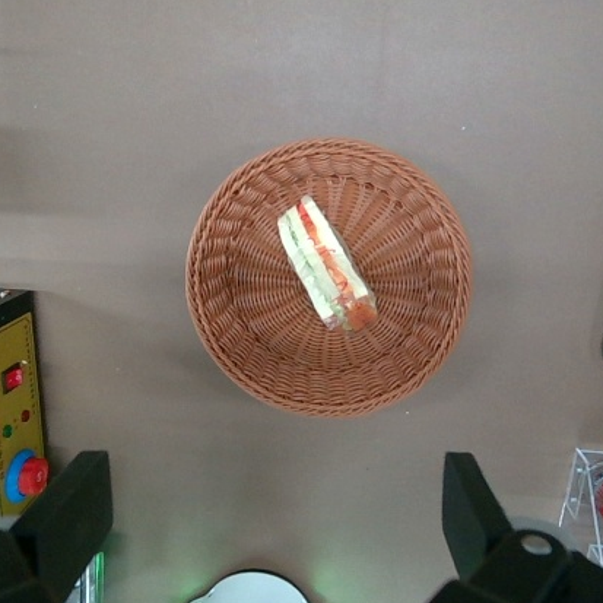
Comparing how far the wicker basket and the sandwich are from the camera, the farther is the wicker basket.
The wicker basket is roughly 29.1 cm across.
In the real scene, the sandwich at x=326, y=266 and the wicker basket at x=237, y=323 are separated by 15.4 cm, point to point.
